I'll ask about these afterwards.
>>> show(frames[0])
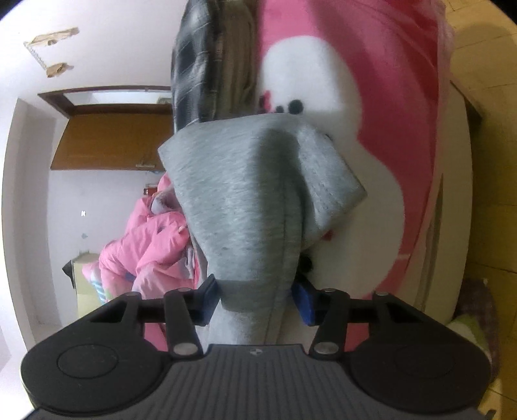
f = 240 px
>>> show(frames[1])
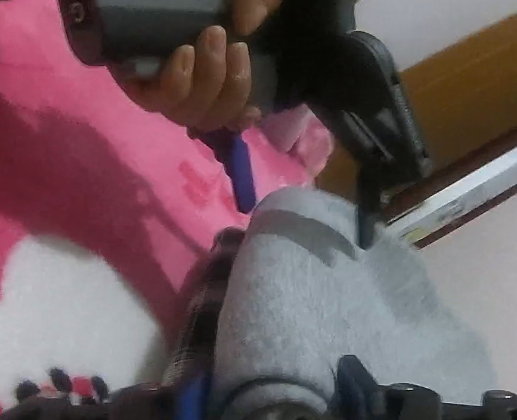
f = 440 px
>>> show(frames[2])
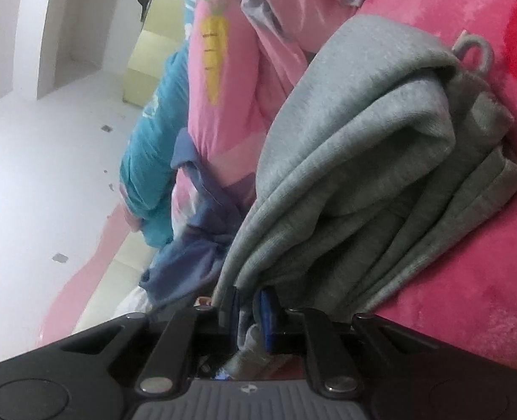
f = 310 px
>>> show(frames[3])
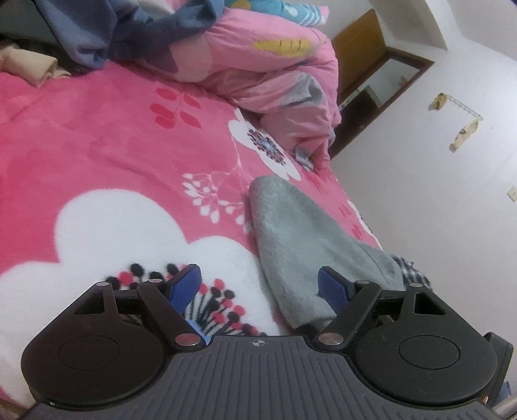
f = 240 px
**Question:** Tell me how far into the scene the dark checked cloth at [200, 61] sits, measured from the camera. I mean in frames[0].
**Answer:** 16.4 cm

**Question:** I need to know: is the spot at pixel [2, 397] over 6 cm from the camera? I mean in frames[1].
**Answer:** yes

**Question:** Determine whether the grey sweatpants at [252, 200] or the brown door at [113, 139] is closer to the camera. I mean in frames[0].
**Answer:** the grey sweatpants

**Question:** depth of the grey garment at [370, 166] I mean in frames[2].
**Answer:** 9.3 cm

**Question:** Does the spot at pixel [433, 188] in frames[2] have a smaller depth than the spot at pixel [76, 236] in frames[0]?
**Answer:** yes

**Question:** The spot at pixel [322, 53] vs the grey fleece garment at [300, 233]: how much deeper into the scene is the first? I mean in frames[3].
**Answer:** 45.0 cm

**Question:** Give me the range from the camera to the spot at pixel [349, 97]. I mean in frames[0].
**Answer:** 12.1 cm

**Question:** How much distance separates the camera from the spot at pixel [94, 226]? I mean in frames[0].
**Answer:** 238.7 cm

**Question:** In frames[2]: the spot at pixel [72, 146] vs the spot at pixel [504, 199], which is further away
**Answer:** the spot at pixel [72, 146]

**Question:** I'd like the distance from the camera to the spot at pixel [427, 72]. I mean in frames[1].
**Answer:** 227.7 cm

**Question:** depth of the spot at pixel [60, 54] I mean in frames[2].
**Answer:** 244.6 cm

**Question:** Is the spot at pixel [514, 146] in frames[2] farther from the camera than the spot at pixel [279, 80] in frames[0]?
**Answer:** no

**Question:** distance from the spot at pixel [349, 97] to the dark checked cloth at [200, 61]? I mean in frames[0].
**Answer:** 12.5 cm

